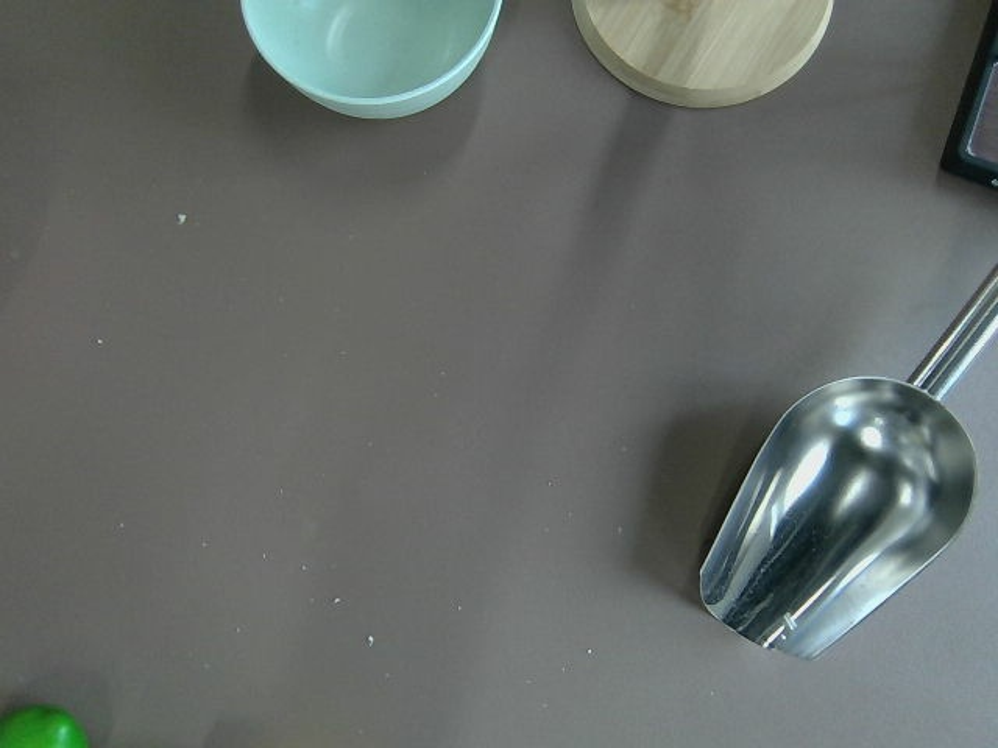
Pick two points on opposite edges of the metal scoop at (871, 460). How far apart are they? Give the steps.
Physical size ≈ 9.6 cm
Edges: (813, 391), (944, 548)
Size in pixels = sqrt((944 - 813)^2 + (548 - 391)^2) = 204 px
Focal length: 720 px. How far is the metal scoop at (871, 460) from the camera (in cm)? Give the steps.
Depth = focal length * physical size / size in pixels = 720 * 9.6 / 204 = 33.9 cm
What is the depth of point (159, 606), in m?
0.38
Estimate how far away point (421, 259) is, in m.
0.40
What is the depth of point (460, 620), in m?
0.38
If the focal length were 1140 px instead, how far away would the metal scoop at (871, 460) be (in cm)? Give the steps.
Depth = focal length * physical size / size in pixels = 1140 * 9.6 / 204 = 53.6 cm
